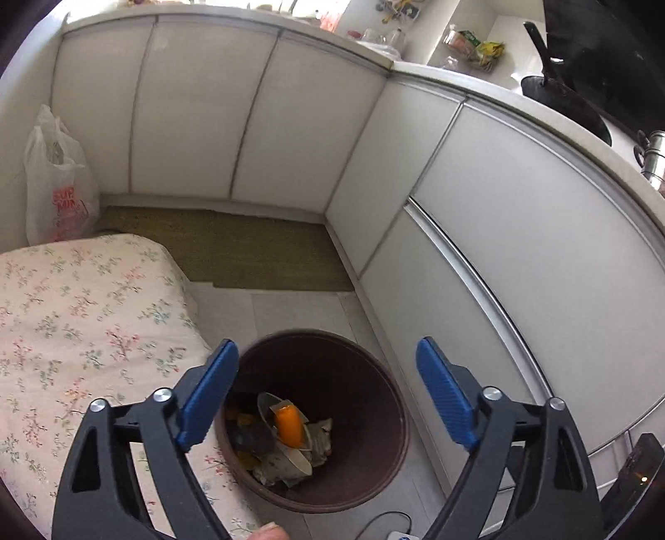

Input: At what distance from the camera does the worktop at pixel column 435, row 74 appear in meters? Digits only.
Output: 0.484
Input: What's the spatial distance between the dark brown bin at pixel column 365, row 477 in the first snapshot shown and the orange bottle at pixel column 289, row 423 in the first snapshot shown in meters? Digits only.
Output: 0.162
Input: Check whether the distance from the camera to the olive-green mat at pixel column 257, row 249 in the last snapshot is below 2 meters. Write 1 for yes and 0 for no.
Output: 1
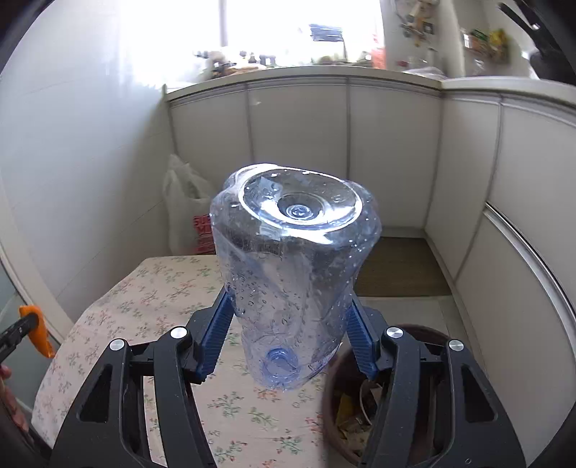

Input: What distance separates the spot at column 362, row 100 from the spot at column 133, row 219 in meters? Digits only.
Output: 1.006
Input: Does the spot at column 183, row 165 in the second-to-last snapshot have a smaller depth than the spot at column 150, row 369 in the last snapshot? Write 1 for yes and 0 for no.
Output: 0
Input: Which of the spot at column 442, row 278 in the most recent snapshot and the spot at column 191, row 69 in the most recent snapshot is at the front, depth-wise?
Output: spot at column 442, row 278 in the most recent snapshot
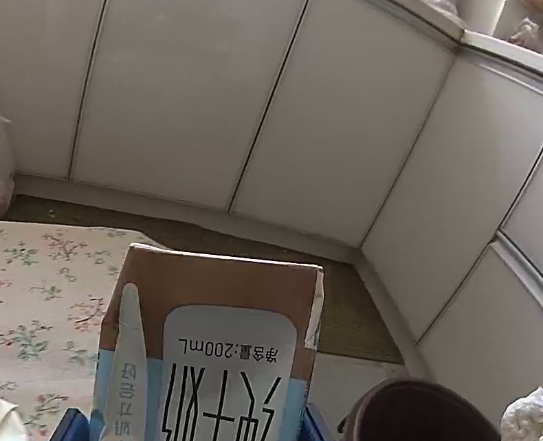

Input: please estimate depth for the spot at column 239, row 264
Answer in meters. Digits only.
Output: 0.099
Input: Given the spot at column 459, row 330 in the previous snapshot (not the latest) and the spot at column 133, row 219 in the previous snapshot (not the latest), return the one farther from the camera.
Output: spot at column 133, row 219 in the previous snapshot (not the latest)
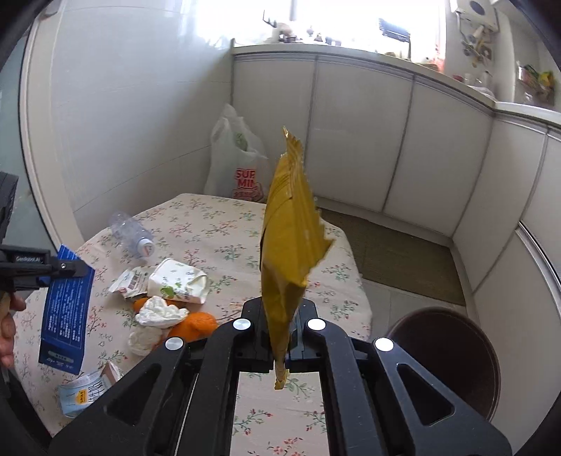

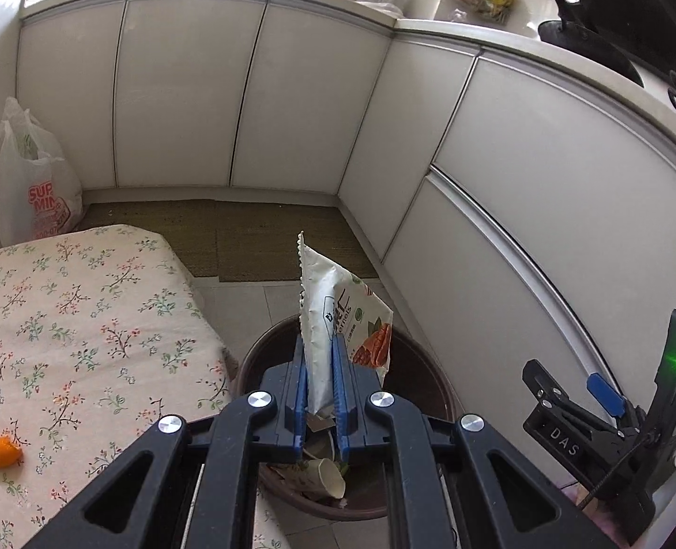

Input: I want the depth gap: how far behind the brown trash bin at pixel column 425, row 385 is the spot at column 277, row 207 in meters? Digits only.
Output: 0.678
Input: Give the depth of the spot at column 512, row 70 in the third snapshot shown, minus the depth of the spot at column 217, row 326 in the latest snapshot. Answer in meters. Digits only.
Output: 0.174
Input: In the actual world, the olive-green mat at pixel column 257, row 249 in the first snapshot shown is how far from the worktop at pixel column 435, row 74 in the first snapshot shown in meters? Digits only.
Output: 0.807
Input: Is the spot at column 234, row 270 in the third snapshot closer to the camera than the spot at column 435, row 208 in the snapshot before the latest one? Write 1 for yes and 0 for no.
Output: 1
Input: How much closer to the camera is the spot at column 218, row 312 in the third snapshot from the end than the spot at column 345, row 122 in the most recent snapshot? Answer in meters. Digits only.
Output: 0.773
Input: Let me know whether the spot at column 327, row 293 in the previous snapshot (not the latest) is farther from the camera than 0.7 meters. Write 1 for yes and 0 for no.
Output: 0
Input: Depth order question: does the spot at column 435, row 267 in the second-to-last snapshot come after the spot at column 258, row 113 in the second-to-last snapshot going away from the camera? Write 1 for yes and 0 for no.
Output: 0
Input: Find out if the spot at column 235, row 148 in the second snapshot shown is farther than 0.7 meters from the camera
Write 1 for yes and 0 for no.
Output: 1
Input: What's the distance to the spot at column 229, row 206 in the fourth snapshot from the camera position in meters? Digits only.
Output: 0.534
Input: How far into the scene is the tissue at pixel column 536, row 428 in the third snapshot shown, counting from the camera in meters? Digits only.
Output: 0.230
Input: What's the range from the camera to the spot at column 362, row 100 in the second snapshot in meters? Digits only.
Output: 0.705
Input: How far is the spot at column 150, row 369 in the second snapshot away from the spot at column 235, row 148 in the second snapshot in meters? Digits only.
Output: 0.959
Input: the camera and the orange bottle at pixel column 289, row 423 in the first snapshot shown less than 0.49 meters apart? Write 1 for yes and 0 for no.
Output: 1
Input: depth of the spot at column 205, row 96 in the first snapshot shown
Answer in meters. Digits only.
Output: 0.578
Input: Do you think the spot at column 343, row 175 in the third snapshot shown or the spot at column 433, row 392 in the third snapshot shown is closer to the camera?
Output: spot at column 433, row 392 in the third snapshot shown
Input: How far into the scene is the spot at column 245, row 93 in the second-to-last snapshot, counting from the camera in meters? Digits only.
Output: 0.860
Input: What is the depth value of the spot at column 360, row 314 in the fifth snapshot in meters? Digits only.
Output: 0.158
